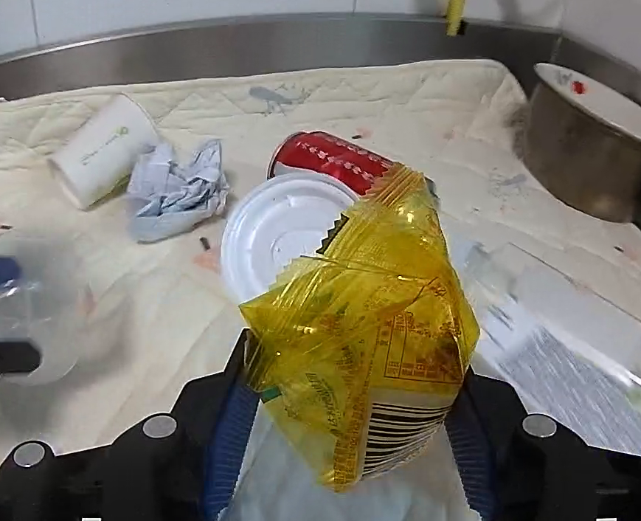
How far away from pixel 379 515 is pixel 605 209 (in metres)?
0.338

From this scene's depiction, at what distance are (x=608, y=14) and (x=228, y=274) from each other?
55.5 centimetres

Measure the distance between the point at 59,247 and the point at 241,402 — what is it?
0.908 ft

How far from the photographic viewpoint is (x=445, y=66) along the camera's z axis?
1.547ft

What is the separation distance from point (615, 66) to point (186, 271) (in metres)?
0.541

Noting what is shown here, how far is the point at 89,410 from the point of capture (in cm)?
21.7

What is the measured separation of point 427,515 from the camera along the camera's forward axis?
188mm

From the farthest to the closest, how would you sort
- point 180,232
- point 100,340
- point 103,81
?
point 103,81
point 180,232
point 100,340

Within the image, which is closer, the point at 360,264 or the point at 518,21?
the point at 360,264

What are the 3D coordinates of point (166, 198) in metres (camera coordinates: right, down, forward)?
(-0.106, -0.041, 0.296)

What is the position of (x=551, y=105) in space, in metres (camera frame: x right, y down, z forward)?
(0.216, -0.143, 0.368)

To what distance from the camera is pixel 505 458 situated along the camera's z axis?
71 mm

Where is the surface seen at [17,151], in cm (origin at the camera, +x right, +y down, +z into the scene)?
(-29.3, -9.7, 35.5)

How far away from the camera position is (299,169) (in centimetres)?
29.8

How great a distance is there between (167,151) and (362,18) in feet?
0.820

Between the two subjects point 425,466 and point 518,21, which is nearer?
point 425,466

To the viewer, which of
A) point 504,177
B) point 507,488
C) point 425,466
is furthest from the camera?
point 504,177

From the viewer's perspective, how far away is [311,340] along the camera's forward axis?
10.8 cm

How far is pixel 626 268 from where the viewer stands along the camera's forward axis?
0.323 meters

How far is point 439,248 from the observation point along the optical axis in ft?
0.376

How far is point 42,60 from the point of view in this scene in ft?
1.083

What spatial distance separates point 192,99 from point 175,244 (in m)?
0.169

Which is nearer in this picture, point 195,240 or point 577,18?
point 195,240
